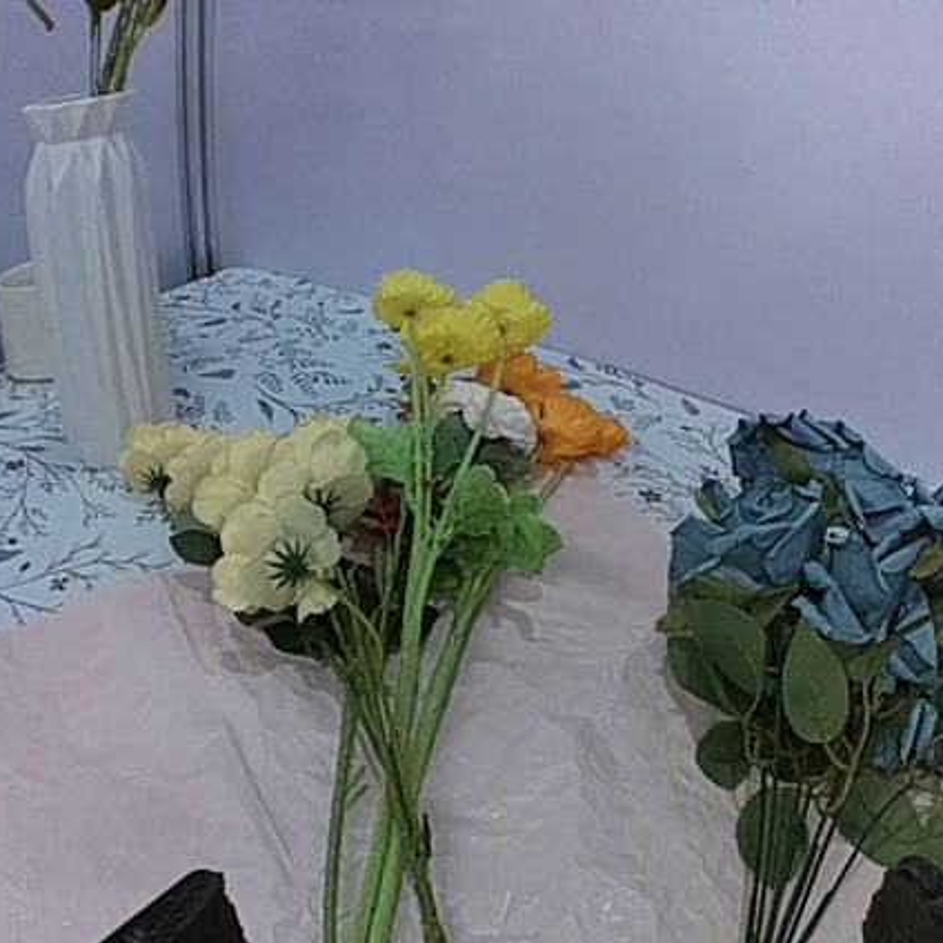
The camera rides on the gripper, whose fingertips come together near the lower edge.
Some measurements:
Question: Sighting down the gripper, is the yellow flower near 405,294 within 0.047 m of that line?
Answer: No.

Question: Sighting down the gripper, is the orange flower near 574,432 within 0.05 m of that line?
Answer: No.

Question: How far am I from the white vase near 85,190, measured at the fingertips?
Answer: 0.434 m.

Question: What forward distance along the tool axis separates the fingertips from the orange flower near 574,432?
Answer: 0.395 m.

